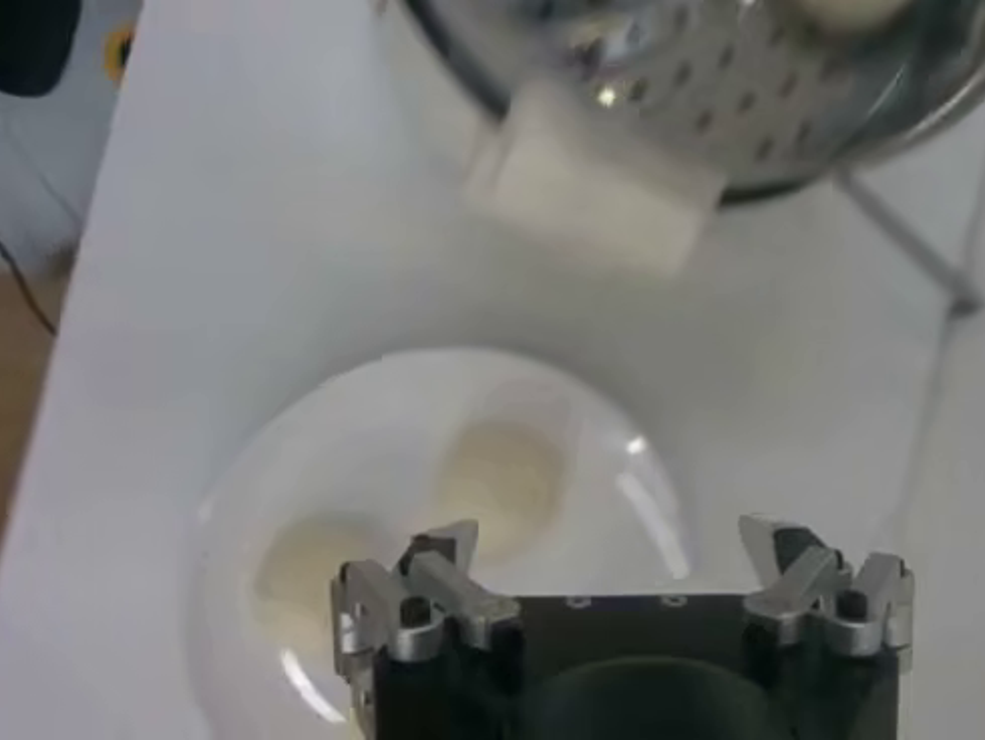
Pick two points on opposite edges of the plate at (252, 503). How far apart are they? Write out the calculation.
Actual size ≈ 29.9 cm
Edge pixels: (188, 623), (645, 433)
Size in the image = √((645 − 188)² + (623 − 433)²) = 495 px
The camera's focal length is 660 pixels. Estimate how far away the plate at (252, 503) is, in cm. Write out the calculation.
Depth = focal length × actual size ÷ size in the image = 660 × 29.9 ÷ 495 = 39.9 cm
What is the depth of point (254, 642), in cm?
39.3
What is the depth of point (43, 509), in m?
0.362
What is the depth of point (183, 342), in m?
0.378
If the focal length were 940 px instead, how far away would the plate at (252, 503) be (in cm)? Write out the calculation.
Depth = focal length × actual size ÷ size in the image = 940 × 29.9 ÷ 495 = 56.8 cm
